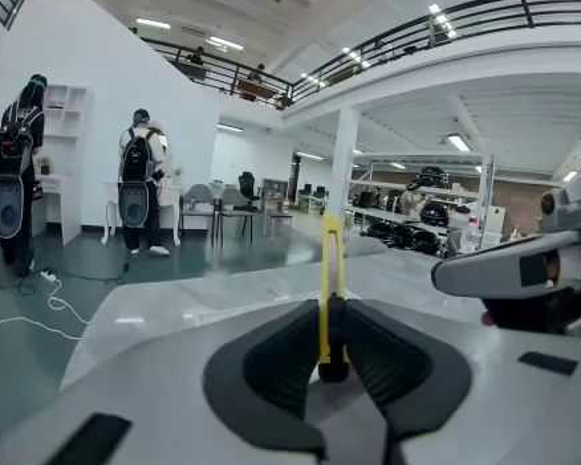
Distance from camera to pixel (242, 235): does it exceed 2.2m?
Yes.
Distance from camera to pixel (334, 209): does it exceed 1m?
Yes.
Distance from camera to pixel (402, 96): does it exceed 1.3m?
Yes.
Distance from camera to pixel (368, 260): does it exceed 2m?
No.
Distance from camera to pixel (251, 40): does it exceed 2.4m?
Yes.
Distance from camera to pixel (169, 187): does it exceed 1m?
Yes.
